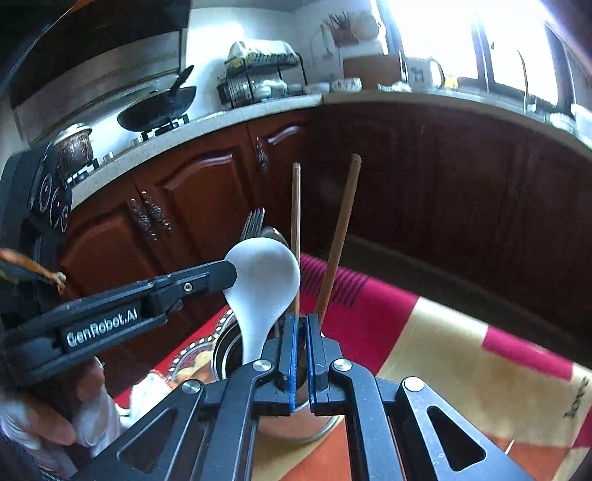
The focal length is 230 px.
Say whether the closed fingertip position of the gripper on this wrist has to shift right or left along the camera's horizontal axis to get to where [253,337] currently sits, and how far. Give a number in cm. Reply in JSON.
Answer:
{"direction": "left", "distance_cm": 3.2}

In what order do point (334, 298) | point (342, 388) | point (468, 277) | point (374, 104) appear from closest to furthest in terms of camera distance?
1. point (342, 388)
2. point (334, 298)
3. point (374, 104)
4. point (468, 277)

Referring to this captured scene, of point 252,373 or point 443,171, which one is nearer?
point 252,373

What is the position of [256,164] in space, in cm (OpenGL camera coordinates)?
(-14.3, 34.0, -72.6)

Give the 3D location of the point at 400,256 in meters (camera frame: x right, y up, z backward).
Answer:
(0.488, 0.031, -1.016)

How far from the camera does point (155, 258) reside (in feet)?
1.93

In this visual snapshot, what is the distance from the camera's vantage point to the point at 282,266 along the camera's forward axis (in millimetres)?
154

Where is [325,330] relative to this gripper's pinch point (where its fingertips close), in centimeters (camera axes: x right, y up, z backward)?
(3.3, -4.7, -14.3)

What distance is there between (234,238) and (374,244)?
686 millimetres

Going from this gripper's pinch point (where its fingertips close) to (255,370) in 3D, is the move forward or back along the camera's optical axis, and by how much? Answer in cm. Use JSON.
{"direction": "back", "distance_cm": 5.3}

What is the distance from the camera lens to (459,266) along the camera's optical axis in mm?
791

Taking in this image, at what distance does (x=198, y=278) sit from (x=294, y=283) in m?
0.06

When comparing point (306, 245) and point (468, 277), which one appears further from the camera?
point (306, 245)

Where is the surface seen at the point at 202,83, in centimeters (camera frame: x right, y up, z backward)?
(-50.3, 94.7, -84.4)

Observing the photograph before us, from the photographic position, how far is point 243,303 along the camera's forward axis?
0.503ft

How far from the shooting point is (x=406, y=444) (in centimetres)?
4.9

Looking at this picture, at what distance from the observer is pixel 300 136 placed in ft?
2.66

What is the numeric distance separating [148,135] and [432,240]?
1209mm

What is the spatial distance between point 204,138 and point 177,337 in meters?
0.68

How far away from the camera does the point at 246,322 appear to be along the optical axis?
152 millimetres

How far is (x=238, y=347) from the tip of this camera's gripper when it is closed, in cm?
6.9

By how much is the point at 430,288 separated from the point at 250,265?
3.095 feet

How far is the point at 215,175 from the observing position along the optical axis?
637mm

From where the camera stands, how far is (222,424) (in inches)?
1.96

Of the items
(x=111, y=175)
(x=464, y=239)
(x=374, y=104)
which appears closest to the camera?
(x=111, y=175)

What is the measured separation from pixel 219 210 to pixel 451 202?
0.82 metres
